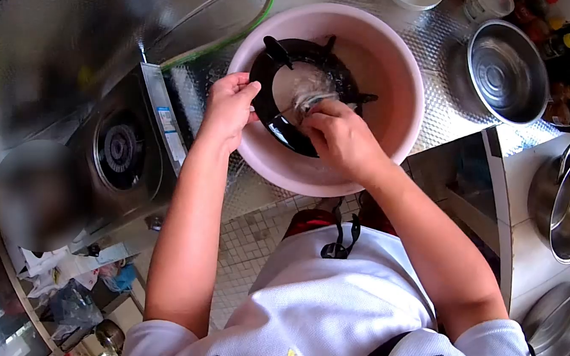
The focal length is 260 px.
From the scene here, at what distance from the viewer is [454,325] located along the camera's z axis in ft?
0.763

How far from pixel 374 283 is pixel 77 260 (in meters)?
1.281

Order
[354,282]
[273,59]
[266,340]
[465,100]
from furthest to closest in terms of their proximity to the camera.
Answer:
[465,100] > [273,59] > [354,282] > [266,340]

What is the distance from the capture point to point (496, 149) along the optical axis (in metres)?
0.453

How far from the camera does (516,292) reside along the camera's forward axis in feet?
1.531

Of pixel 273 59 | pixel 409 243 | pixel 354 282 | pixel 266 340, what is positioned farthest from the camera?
pixel 273 59

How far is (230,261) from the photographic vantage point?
153.3cm

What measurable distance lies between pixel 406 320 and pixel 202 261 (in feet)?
0.849

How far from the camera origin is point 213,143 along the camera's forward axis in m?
0.316

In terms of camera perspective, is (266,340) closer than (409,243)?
Yes

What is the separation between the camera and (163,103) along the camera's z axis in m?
0.540

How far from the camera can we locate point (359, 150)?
32.0 centimetres

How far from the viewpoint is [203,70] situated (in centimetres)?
56.4

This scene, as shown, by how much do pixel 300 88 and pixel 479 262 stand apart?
0.407 meters

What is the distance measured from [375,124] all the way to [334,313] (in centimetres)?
37.8

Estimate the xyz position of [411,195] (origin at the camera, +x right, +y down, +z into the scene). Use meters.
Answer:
(0.157, 0.019, 0.300)

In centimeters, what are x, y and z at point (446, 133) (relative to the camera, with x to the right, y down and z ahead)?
(32.8, -9.9, 46.1)

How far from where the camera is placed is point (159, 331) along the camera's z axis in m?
0.238

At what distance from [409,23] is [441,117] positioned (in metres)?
0.215

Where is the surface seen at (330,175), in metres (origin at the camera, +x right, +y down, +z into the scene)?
(0.079, -0.005, 0.449)

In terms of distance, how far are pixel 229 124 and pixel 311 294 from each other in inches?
8.83

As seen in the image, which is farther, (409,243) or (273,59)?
(273,59)
